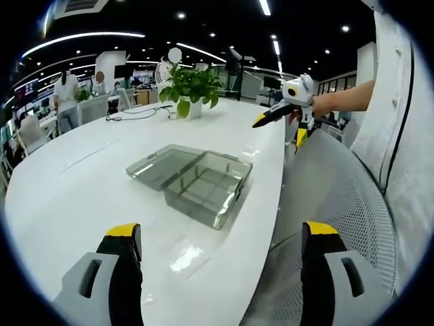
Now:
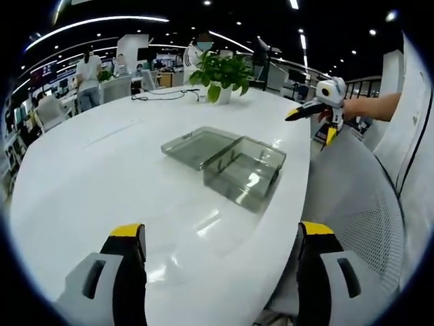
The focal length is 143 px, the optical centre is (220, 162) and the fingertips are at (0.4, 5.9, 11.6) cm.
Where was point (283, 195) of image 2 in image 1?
[253, 206]
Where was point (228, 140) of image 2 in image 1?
[192, 157]
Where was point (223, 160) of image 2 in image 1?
[185, 178]
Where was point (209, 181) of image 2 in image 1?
[172, 201]
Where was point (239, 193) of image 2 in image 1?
[202, 210]
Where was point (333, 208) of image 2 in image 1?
[314, 214]
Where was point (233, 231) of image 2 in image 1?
[196, 250]
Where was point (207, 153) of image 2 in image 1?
[170, 172]
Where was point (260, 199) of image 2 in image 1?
[225, 215]
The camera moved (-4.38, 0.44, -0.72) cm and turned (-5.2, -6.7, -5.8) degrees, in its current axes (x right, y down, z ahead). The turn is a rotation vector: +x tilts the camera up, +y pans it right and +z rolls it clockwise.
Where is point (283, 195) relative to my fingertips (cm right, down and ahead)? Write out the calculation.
Same point in image 1: (253, 206)
Lens distortion: too large to triangulate
Estimated depth ≈ 26.7 cm
Right of the camera ≈ 13.0 cm
Down from the camera ≈ 6.7 cm
Offset = (right, down, depth) − fingertips = (13.0, 6.7, 26.7) − (0.4, 5.9, 11.6) = (12.6, 0.8, 15.1) cm
Between the fingers? no
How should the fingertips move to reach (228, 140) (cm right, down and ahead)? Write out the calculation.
Same point in image 1: (192, 157)
Lens distortion: small
Without the rotation = (192, 157) rotated by (5.2, 6.7, 5.8) degrees = (210, 142)
Shift in x = 210 − 228 = -18 px
Pixels from centre = 210 − 220 = -10 px
Depth = (focal length × move right − pixels from centre × move ahead) ÷ shift = (143 × (-4.38) − (-10) × (-0.72)) ÷ (-18) = (-626.34 − 7.2) ÷ (-18) = -633.54 ÷ (-18) = 35.2 cm
Right of the camera = (x − centre x) × depth ÷ focal length = (228 − 220) × 35.2 ÷ 143 = 2.0 cm
Down from the camera = (y − centre y) × depth ÷ focal length = (140 − 162) × 35.2 ÷ 143 = -5.4 cm
Offset = (right, down, depth) − fingertips = (2.0, -5.4, 35.2) − (0.4, 5.9, 11.6) = (1.6, -11.3, 23.6) cm
Between the fingers? no
